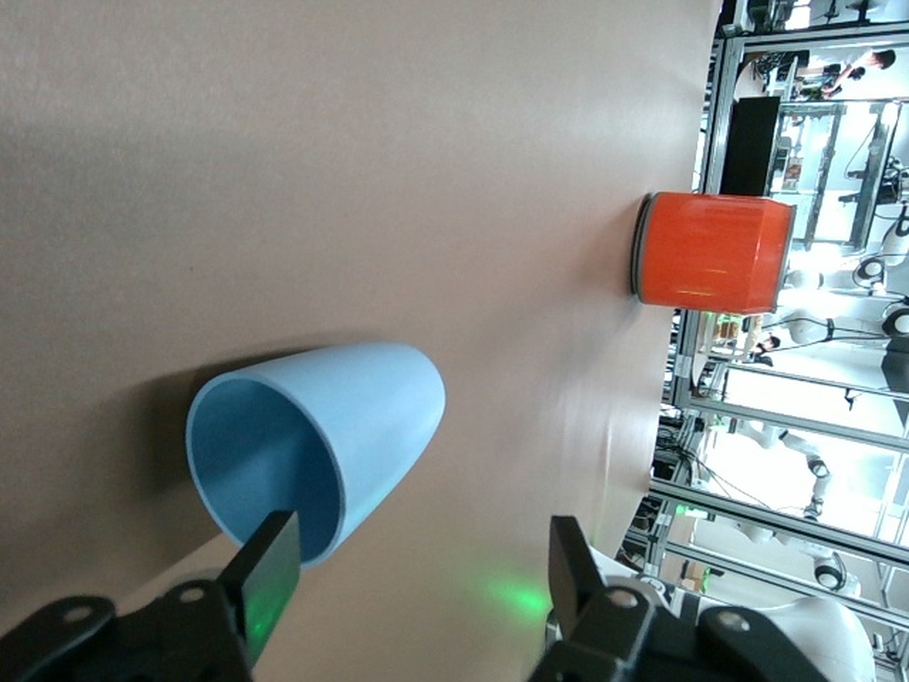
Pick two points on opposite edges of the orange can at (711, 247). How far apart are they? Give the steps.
True span ≈ 17.0 cm
Opposite edges: (706, 310), (717, 196)
Span in the image = √((717 - 706)² + (310 - 196)²) = 115 px
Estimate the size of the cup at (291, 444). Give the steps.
True span ≈ 10.8 cm
Opposite edges: (217, 522), (390, 342)
Span in the image = √((390 - 217)² + (522 - 342)²) = 250 px
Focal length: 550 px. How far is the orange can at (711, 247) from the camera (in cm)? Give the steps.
Distance from the camera = focal length · true span / span in the image = 550 · 17.0 / 115 = 81.3 cm
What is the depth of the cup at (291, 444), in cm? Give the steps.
Distance from the camera = focal length · true span / span in the image = 550 · 10.8 / 250 = 23.8 cm
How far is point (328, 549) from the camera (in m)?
0.201
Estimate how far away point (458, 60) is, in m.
0.341
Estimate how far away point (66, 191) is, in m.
0.166
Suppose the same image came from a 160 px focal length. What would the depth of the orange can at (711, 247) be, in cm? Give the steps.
Distance from the camera = focal length · true span / span in the image = 160 · 17.0 / 115 = 23.7 cm
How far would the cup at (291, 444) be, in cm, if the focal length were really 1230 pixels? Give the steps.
Distance from the camera = focal length · true span / span in the image = 1230 · 10.8 / 250 = 53.1 cm
